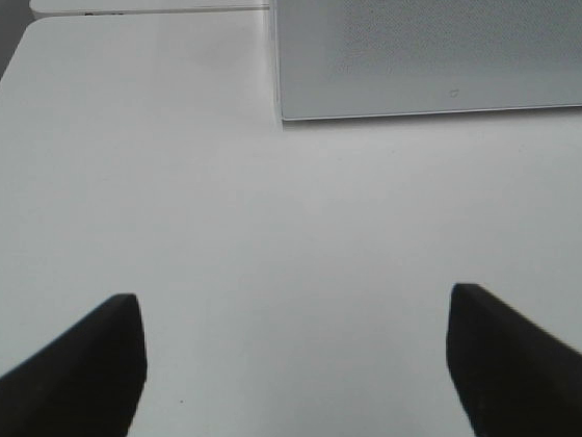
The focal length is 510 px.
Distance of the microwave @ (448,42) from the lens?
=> ~46.4 cm.
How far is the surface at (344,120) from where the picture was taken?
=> ~54.3 cm.
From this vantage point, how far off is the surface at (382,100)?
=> ~51.2 cm.
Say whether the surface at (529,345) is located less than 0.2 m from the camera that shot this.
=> Yes.
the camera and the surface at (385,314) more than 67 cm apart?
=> No.
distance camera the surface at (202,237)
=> ~44.9 cm.
